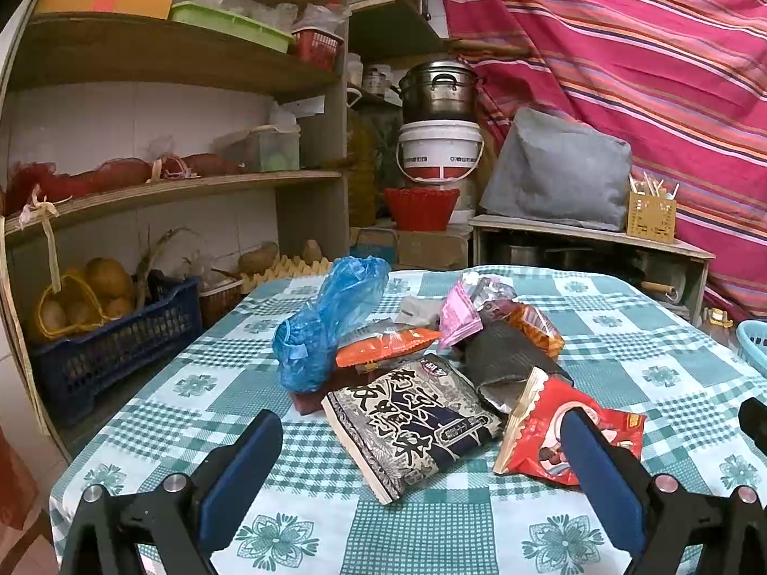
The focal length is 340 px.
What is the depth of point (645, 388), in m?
0.270
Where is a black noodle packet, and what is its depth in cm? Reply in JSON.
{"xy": [414, 424], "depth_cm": 21.3}
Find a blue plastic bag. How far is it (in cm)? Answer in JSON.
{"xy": [332, 320], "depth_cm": 25.4}
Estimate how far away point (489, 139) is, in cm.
118.6
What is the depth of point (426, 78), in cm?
95.4
